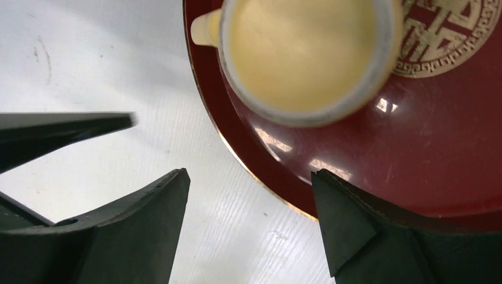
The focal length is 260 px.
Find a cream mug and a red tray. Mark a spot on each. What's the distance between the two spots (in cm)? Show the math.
Cream mug: at (309, 51), depth ≈ 8.3 cm
Red tray: at (414, 150), depth ≈ 17.9 cm
Difference across the image ≈ 10.2 cm
Depth difference = 17.9 - 8.3 = 9.6 cm
Distance = √(difference across the image² + depth difference²) = √(10.2² + 9.6²) = 14.0 cm
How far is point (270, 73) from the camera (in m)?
0.09
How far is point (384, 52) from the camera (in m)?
0.08
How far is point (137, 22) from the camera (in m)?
0.21
